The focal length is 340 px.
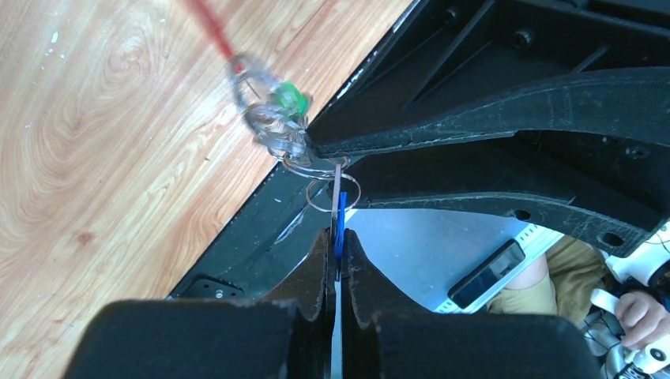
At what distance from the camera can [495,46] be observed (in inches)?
4.69

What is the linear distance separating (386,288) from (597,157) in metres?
0.098

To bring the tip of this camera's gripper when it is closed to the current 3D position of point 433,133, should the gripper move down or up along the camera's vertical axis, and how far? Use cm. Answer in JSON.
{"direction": "up", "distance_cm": 3.7}

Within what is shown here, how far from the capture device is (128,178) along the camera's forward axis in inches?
13.23

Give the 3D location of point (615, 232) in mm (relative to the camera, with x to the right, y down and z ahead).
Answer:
(100, 15, 123)

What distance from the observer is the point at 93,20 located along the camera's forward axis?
261 mm

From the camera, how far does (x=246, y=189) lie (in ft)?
1.277

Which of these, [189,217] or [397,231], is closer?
[189,217]

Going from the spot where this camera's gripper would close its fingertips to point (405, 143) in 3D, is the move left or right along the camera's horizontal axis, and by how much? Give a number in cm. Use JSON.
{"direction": "right", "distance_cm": 2.3}

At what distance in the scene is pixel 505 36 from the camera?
11.7 centimetres

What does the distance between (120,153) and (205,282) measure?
19.5 centimetres

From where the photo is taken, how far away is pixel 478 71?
11.5 cm

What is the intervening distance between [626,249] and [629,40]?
7.7cm

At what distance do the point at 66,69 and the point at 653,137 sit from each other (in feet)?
1.196

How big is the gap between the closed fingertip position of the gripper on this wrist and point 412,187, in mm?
37

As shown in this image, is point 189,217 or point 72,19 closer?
point 72,19

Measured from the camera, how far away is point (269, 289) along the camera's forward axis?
1.588ft

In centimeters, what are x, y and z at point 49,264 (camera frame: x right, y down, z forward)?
(-31.0, 7.7, 35.9)

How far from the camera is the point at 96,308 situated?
1.343 feet

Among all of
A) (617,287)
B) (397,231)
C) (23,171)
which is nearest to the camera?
(23,171)

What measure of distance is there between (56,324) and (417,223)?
0.482 metres

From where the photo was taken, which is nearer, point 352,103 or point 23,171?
point 352,103

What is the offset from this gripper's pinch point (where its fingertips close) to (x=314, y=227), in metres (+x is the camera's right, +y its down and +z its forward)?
(-0.034, 0.027, 0.296)

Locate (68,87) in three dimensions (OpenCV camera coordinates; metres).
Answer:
(-0.225, -0.087, 0.279)

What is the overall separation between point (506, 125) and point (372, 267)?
0.060 meters

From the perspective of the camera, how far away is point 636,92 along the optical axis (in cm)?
8.5

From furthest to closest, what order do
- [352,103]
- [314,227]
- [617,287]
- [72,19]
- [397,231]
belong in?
[617,287] → [397,231] → [314,227] → [72,19] → [352,103]
